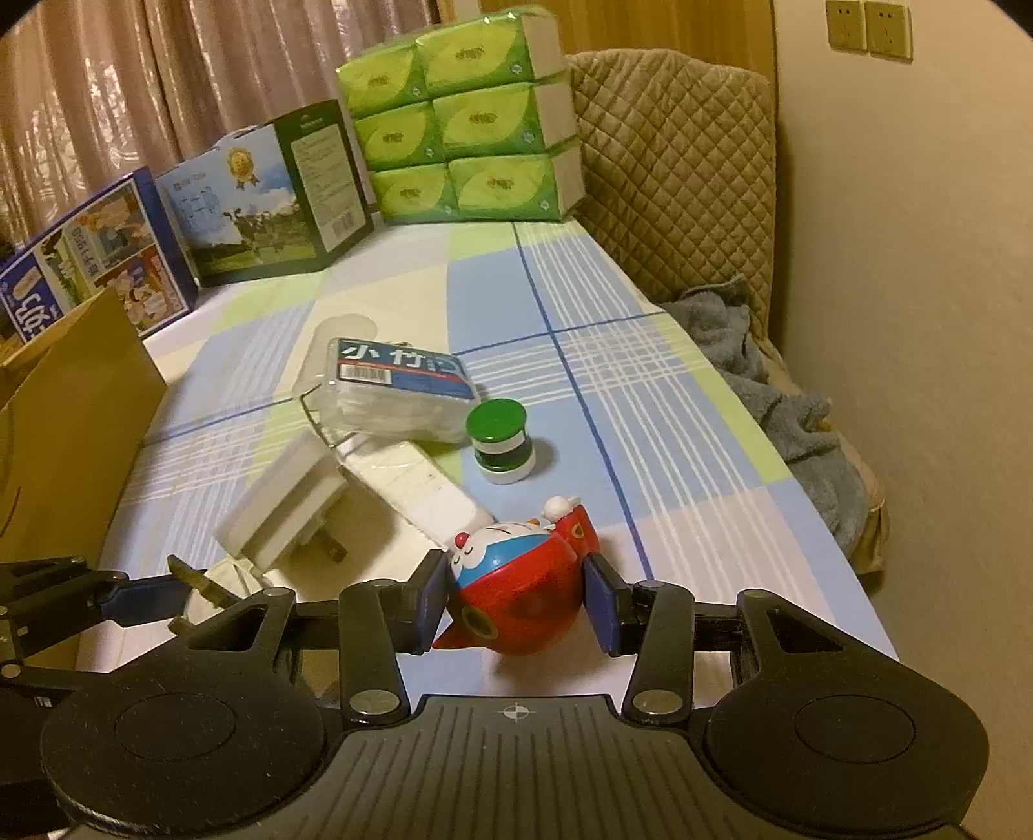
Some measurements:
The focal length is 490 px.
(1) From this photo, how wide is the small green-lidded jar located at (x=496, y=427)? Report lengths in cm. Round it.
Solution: Roughly 3 cm.
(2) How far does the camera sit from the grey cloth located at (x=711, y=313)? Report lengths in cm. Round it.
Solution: I'd estimate 70 cm.
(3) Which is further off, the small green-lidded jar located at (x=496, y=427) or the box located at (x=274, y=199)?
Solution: The box lies farther out.
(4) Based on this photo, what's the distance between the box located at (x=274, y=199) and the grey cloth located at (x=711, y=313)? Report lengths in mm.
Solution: Best guess: 647 mm.
